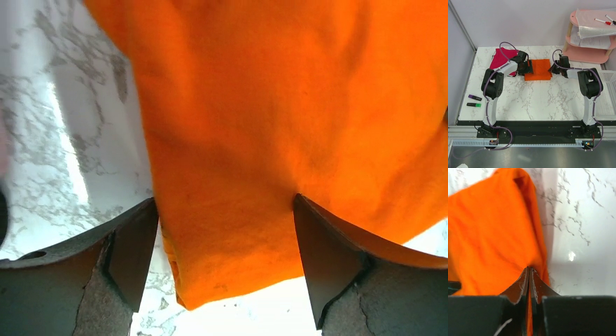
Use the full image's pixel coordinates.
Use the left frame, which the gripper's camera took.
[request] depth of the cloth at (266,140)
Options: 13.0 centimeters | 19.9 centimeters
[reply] 13.0 centimeters
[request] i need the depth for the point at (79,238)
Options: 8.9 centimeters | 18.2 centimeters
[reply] 8.9 centimeters
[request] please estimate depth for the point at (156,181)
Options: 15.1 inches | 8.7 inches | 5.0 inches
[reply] 5.0 inches
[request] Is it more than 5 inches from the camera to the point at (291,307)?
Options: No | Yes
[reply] Yes
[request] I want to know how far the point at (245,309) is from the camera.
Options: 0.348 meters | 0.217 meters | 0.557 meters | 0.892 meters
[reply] 0.217 meters
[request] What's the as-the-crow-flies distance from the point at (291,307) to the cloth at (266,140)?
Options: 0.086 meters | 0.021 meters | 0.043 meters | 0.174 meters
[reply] 0.174 meters
